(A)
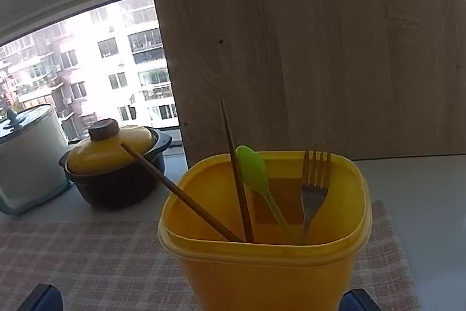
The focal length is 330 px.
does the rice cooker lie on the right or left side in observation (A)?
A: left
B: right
A
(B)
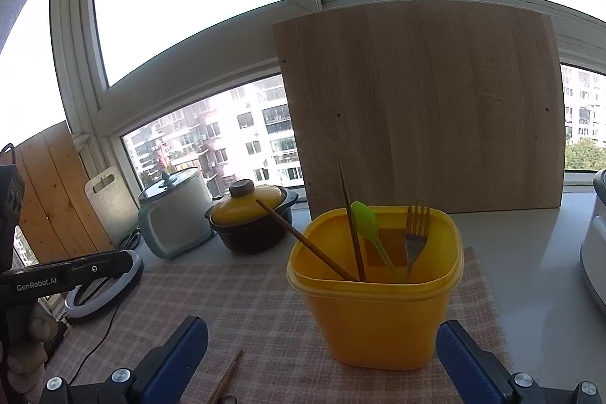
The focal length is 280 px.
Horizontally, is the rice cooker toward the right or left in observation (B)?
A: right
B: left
B
